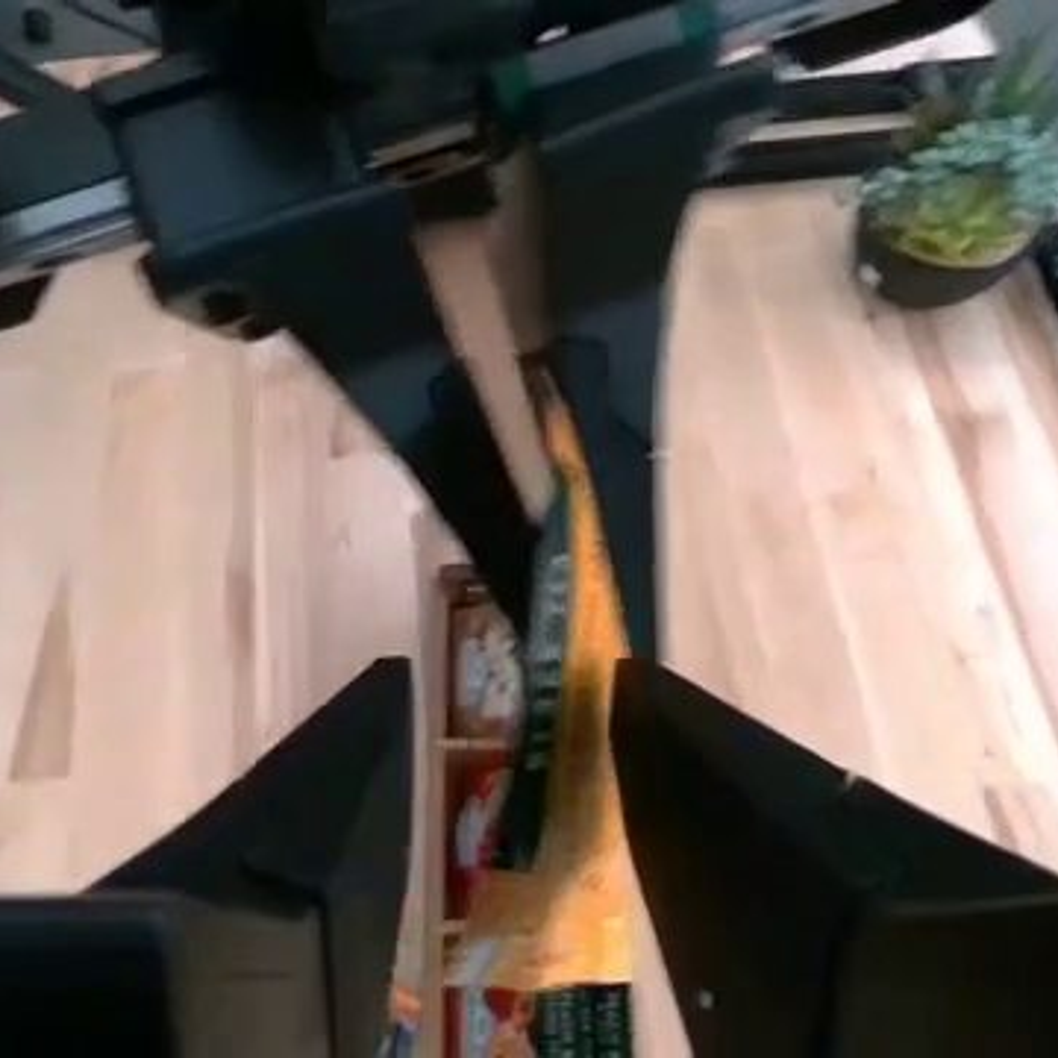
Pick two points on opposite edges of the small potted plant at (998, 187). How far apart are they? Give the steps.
Real span ≈ 9.3 cm
Endpoints: (905, 136), (1051, 217)
Apparent span = √((1051 − 905)² + (217 − 136)²) = 167 px
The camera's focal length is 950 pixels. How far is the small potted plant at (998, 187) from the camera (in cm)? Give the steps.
Depth = focal length × real span ÷ apparent span = 950 × 9.3 ÷ 167 = 52.9 cm
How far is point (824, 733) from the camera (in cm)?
47.5
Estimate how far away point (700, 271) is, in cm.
60.6
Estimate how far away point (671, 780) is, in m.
0.085
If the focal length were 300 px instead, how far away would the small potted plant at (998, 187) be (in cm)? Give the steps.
Depth = focal length × real span ÷ apparent span = 300 × 9.3 ÷ 167 = 16.7 cm
